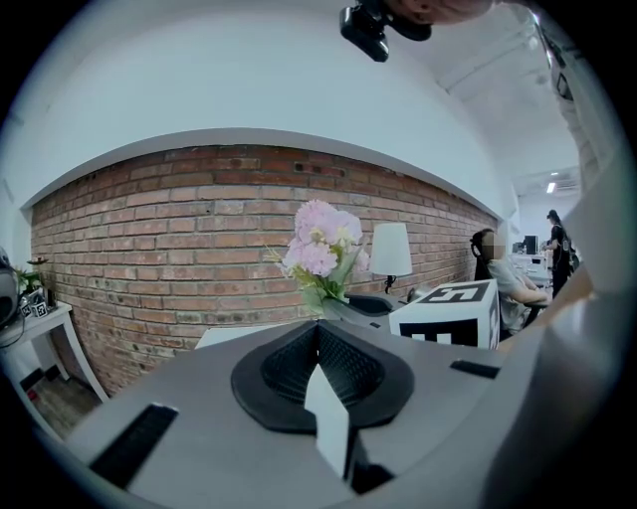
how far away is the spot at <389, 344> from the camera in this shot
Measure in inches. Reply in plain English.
From the viewpoint of this photo, the spot at <389, 344> is 2.7 in away.
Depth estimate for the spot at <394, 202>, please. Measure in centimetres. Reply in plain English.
From where the picture was taken, the spot at <394, 202> is about 70.8 cm away.
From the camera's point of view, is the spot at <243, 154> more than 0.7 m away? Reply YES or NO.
NO
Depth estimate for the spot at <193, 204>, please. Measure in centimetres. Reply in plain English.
The spot at <193, 204> lies at roughly 44.0 cm from the camera.
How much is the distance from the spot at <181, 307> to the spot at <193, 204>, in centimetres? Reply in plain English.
The Euclidean distance from the spot at <181, 307> to the spot at <193, 204> measures 38.9 cm.
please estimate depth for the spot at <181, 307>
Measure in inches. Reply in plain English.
Looking through the camera, the spot at <181, 307> is about 17.0 in away.
